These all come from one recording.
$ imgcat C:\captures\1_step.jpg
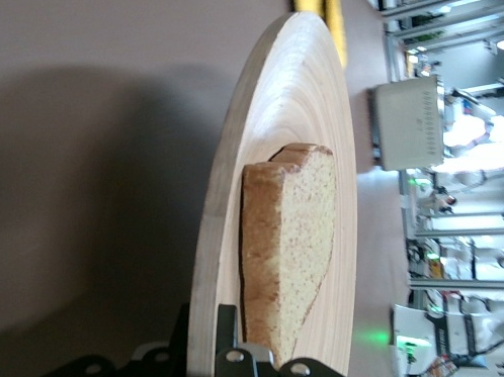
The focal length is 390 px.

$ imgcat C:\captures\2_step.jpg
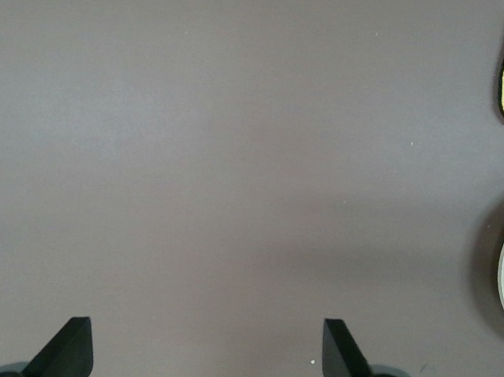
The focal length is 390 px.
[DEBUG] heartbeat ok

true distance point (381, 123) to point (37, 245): 587 mm
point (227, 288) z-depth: 640 mm
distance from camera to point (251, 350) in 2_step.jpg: 651 mm
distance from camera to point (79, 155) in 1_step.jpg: 185 mm
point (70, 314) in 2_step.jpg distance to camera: 629 mm
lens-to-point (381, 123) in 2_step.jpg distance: 633 mm
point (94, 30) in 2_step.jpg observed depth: 596 mm
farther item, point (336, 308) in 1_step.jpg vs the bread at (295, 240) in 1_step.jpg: point (336, 308) in 1_step.jpg
